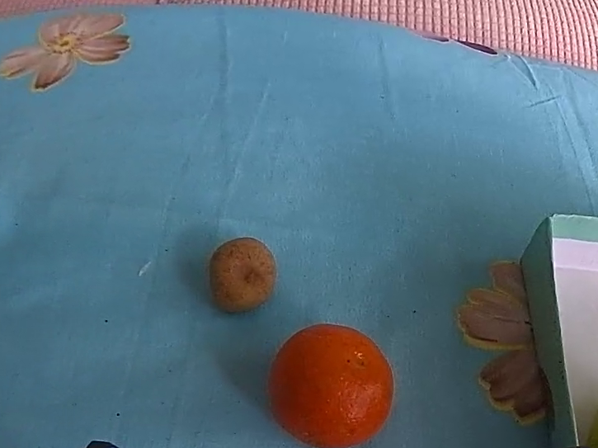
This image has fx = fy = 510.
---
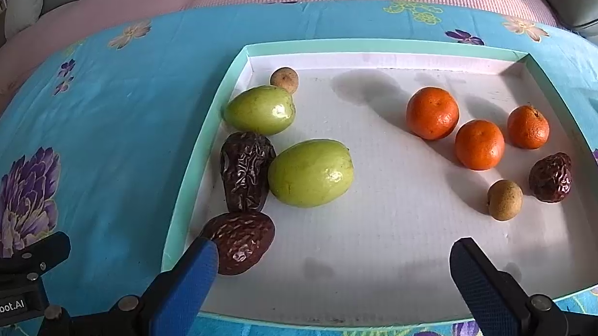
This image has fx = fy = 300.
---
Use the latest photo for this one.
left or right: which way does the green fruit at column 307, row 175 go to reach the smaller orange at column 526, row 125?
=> right
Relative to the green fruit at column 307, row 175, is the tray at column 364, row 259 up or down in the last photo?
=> down
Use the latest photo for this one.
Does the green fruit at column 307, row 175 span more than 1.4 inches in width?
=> yes
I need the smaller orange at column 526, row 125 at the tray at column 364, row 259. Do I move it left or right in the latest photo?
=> left
